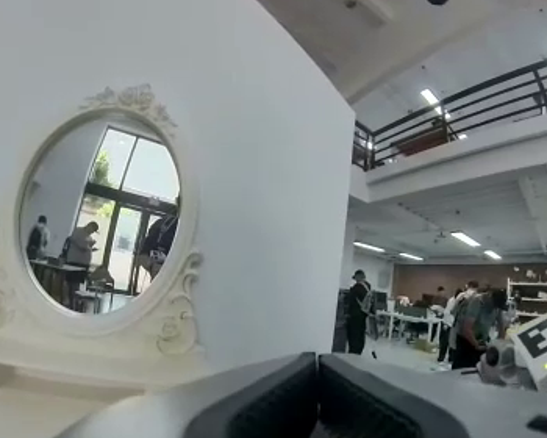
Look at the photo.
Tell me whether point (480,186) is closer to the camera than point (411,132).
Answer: yes
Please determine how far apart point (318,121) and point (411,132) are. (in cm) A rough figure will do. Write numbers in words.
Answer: two hundred ninety-nine centimetres
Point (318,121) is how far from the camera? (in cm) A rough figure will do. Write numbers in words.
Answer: one hundred two centimetres
